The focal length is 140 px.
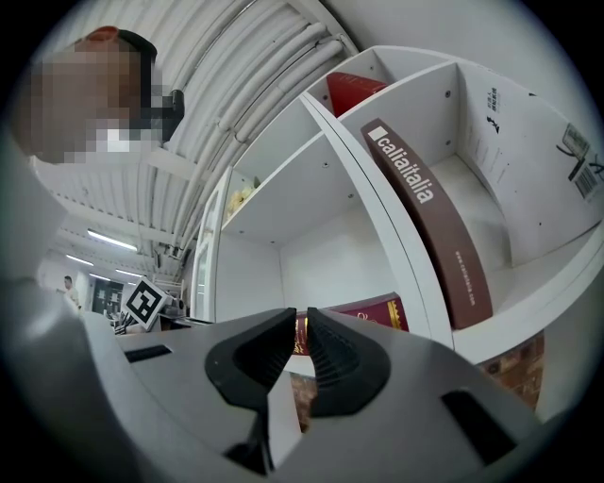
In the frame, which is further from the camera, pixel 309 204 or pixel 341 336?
pixel 309 204

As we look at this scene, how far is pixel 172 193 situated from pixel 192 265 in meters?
1.29

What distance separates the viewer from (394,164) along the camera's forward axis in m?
0.12

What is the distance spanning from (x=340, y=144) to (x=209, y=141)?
1257 mm

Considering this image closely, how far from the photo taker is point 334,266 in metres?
0.40

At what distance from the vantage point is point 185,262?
300.6 centimetres

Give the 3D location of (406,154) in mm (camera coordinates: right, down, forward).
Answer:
(107, -87, 112)

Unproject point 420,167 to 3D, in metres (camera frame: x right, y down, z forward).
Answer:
(0.112, -0.067, 0.101)

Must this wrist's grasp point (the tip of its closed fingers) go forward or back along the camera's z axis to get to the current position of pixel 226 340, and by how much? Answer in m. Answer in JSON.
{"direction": "back", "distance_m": 0.051}

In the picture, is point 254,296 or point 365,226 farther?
point 254,296

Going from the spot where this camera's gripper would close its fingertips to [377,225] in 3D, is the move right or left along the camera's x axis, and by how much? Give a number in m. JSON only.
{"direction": "right", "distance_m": 0.076}

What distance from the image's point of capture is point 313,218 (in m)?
0.42

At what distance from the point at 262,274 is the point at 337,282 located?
0.810 feet

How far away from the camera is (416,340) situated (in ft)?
0.17

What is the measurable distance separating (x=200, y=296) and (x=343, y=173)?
0.59 metres

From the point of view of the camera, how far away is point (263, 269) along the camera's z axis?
481 millimetres

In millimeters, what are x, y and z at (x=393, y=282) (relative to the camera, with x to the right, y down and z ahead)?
(213, 99, 288)

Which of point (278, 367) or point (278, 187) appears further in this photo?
point (278, 187)

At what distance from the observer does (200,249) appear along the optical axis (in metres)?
0.51

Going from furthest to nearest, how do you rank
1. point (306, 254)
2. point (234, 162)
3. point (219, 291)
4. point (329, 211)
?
point (234, 162) → point (306, 254) → point (329, 211) → point (219, 291)

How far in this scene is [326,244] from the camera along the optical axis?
43.5 centimetres

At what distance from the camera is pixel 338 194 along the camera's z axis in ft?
1.13

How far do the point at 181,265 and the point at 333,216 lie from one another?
415.3cm

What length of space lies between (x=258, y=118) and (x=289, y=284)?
111.0cm

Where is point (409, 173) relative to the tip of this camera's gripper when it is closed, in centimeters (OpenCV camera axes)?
(10.9, -11.6, 0.2)

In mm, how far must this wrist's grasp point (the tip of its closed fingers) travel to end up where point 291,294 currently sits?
395

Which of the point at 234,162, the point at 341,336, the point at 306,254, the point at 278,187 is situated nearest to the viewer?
the point at 341,336
